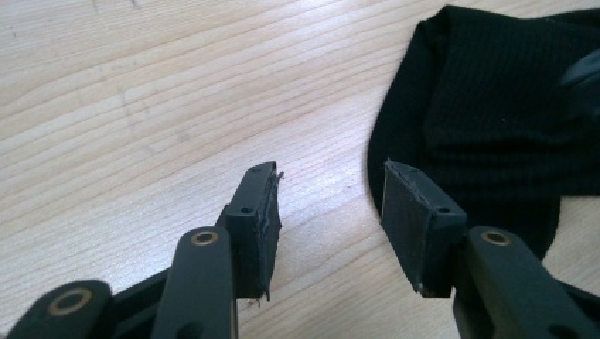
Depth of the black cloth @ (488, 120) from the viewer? Roughly 15.0 cm.
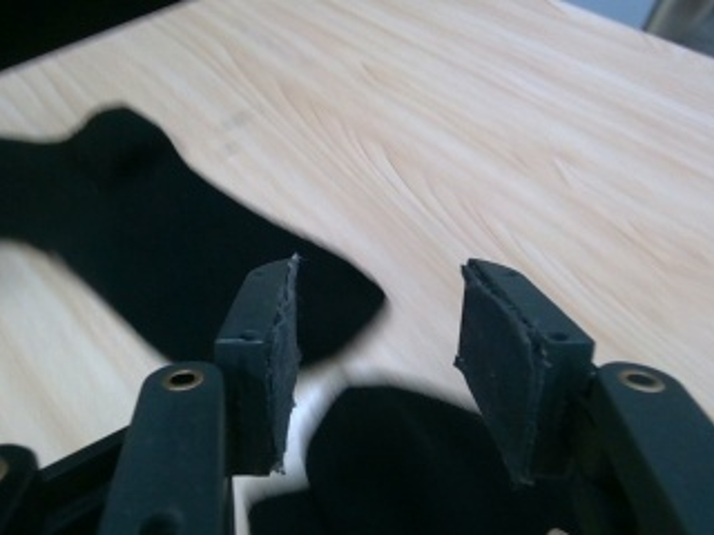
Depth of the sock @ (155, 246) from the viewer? Roughly 22.9 cm.
